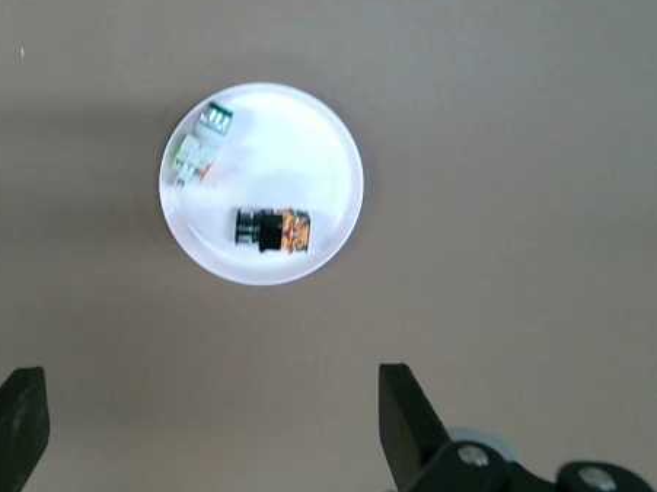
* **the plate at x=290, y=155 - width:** 18.5 cm.
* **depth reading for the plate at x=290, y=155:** 52.1 cm.
